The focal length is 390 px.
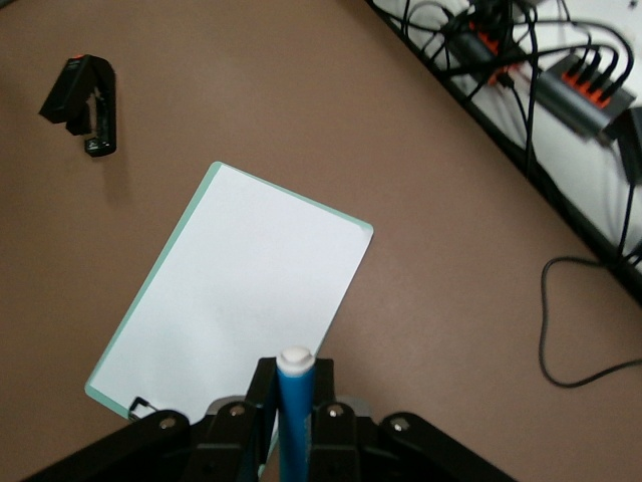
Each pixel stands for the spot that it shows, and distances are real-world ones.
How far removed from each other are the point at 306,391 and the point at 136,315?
14.50 inches

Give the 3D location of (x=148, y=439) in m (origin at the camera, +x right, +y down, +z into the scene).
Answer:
(-0.047, 0.053, 0.103)

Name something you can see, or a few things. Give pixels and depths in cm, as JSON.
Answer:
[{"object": "blue marker", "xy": [295, 412], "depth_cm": 14.6}]

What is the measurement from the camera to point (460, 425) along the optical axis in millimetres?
379

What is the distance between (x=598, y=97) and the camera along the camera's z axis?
425 mm

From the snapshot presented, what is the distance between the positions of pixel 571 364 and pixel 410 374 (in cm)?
15.8

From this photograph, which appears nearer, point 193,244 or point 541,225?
point 541,225

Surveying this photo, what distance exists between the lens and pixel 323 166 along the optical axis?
468 millimetres

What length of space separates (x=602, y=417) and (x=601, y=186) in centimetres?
24.1

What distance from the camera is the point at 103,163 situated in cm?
50.8

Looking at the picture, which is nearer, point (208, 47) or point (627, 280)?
point (627, 280)

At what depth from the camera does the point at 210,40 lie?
53.8cm

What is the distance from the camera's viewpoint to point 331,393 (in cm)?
13.2

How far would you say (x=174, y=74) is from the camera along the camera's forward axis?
53.1 cm

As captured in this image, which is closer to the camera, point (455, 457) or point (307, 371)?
point (455, 457)

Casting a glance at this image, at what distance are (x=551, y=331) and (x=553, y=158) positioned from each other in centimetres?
19.8

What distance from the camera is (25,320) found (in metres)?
0.464

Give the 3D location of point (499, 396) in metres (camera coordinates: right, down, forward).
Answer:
(0.174, 0.152, 0.381)
